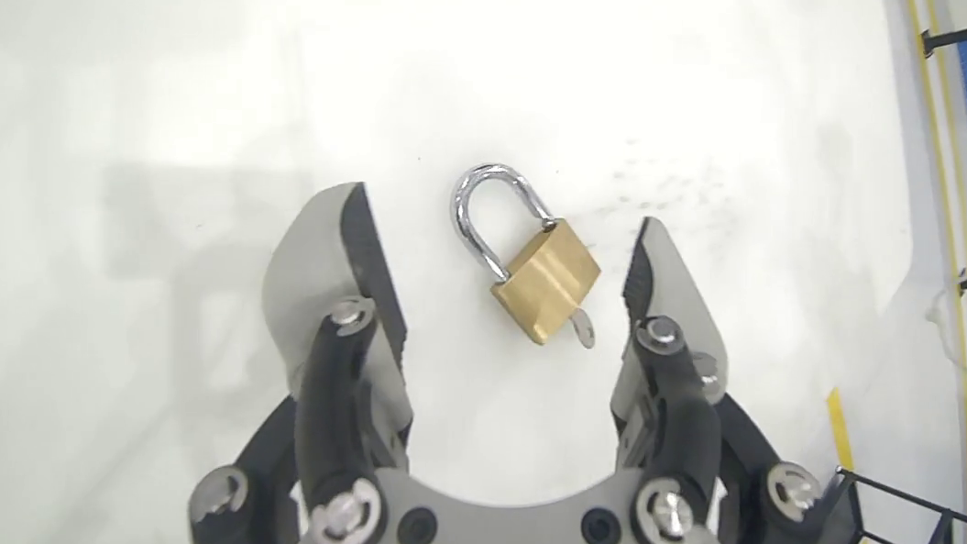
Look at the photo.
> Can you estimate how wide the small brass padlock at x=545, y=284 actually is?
Roughly 4.2 cm.
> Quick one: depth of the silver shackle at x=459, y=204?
Roughly 17.4 cm.
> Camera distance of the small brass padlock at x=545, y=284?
Roughly 18.4 cm.
